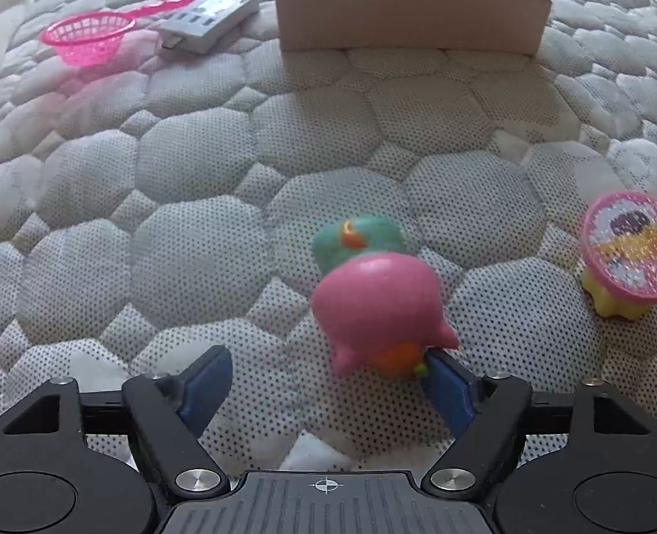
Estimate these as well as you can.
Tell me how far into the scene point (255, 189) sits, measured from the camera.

22.6 cm, roughly.

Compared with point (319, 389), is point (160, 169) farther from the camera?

Yes

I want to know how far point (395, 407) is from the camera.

Looks like 16.5 cm.

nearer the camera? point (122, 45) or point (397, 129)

Going with point (397, 129).

